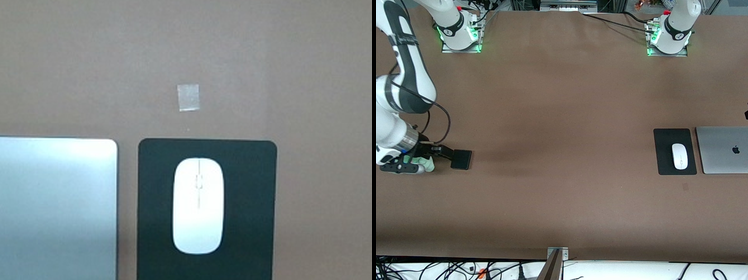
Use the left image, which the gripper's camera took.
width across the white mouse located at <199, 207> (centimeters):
6.0
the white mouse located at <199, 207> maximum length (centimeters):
11.3
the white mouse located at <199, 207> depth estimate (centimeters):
58.3
